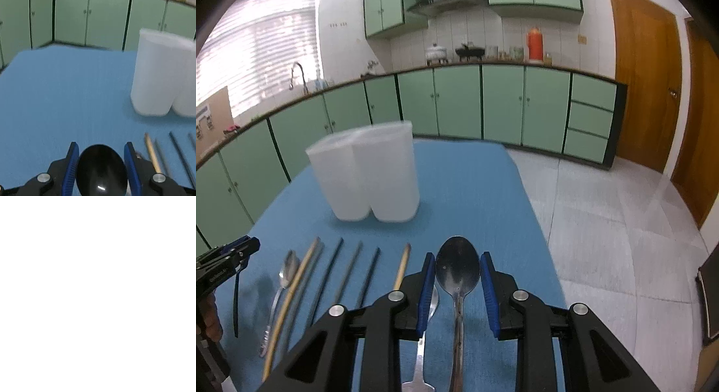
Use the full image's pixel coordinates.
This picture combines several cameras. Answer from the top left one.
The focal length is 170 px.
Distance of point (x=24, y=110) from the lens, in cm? The depth is 24.2 cm.
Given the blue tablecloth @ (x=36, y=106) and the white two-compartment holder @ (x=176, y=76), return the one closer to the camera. The white two-compartment holder is closest.
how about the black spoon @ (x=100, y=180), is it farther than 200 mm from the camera no
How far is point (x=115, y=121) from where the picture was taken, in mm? About 241 mm.
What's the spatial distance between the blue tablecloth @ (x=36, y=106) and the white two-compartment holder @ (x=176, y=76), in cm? They're about 21.8 cm apart.
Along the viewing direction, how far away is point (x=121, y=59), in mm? About 438 mm from the camera.
